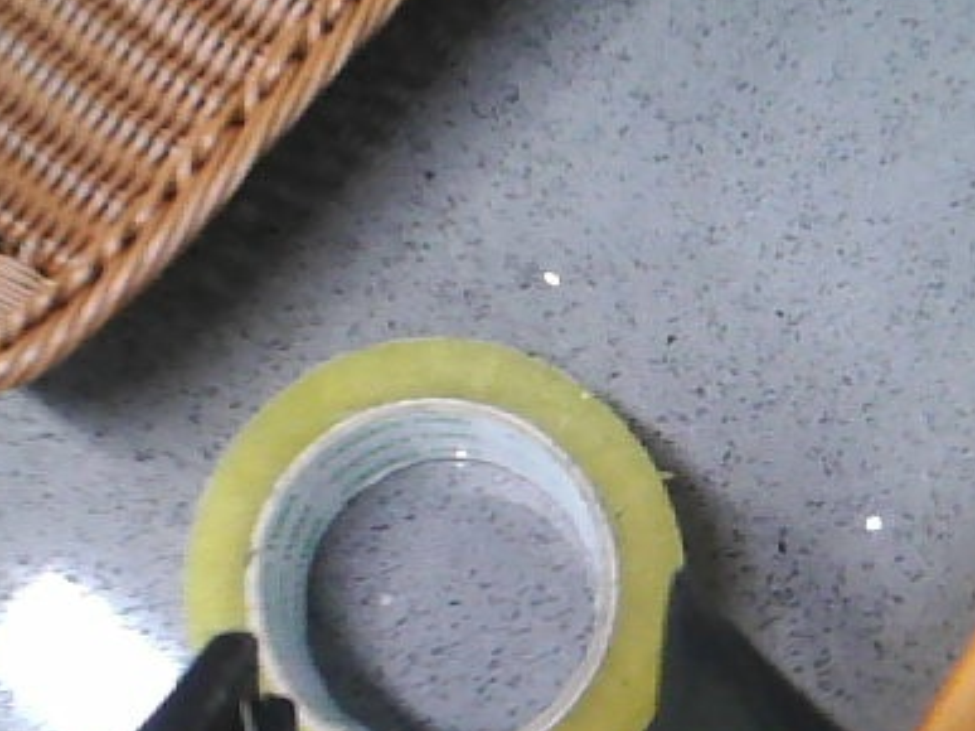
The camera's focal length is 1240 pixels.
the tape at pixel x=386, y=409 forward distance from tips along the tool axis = 0.165 meters
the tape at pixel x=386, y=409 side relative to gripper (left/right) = Left
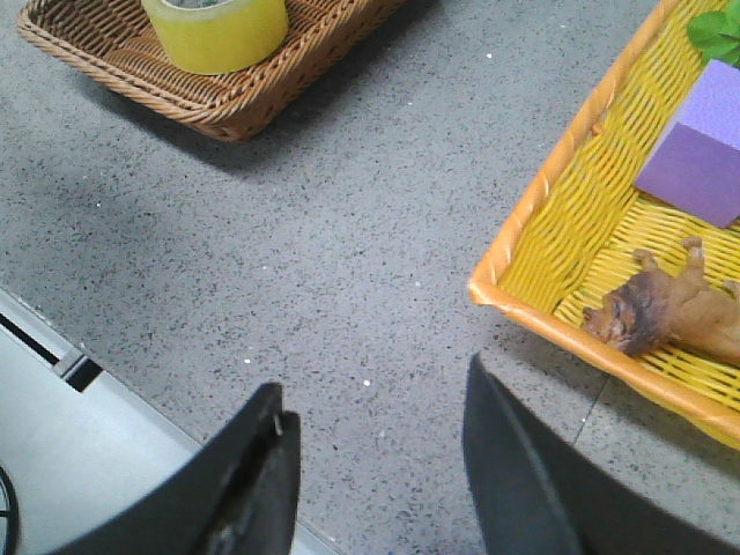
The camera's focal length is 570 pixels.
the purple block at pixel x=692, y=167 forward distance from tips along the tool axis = 0.231 meters
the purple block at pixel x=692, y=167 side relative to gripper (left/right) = Right
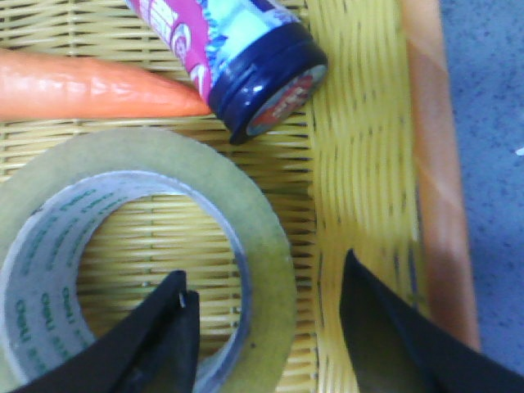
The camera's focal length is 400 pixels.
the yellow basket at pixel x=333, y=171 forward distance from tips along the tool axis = 0.061 meters
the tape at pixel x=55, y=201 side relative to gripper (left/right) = Left
